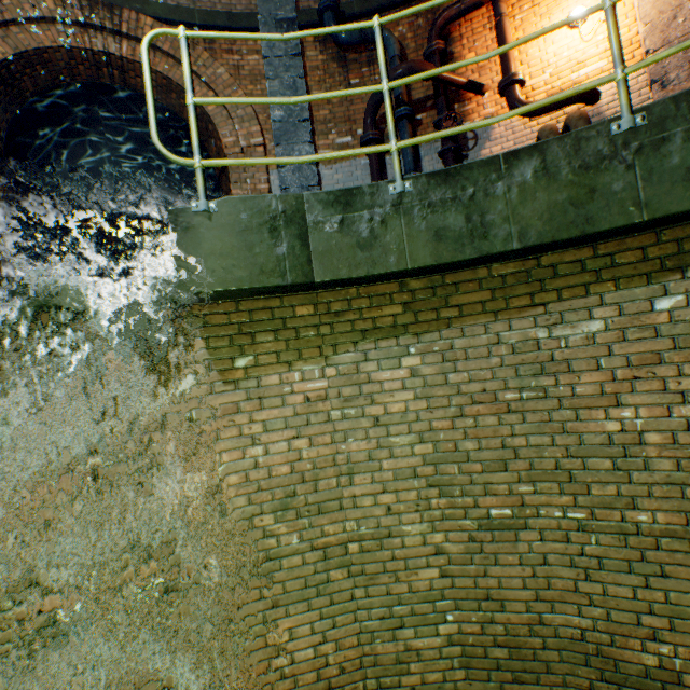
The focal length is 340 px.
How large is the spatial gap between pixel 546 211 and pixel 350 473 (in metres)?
2.43

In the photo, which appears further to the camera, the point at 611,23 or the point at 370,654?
the point at 370,654

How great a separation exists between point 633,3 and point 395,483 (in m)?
7.00

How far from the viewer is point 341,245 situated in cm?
261

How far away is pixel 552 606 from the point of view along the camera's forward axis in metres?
2.66

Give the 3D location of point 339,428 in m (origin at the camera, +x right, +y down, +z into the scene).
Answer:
(-0.05, 0.70, 2.89)

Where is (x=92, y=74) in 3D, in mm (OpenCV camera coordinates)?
(-4257, -4547, 5809)

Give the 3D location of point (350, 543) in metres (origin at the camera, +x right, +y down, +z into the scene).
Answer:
(0.05, 1.65, 2.86)

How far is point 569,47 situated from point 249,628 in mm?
8118

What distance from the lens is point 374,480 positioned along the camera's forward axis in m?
2.87

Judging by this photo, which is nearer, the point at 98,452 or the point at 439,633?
the point at 98,452

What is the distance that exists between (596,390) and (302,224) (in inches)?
98.3

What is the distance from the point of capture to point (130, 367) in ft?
8.32

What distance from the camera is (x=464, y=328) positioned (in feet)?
9.23

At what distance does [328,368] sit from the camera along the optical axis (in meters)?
2.91

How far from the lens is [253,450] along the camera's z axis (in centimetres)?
277

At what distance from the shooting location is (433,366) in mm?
2863

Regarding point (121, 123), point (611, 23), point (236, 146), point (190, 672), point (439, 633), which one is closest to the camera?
point (611, 23)

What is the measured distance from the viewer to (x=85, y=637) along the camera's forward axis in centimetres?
227

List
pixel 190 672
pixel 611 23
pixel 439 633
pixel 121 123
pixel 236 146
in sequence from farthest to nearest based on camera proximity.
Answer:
1. pixel 121 123
2. pixel 236 146
3. pixel 439 633
4. pixel 190 672
5. pixel 611 23

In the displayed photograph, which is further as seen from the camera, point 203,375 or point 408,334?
point 408,334

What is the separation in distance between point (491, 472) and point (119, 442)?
2.82 m

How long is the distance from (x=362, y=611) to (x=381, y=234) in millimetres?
3037
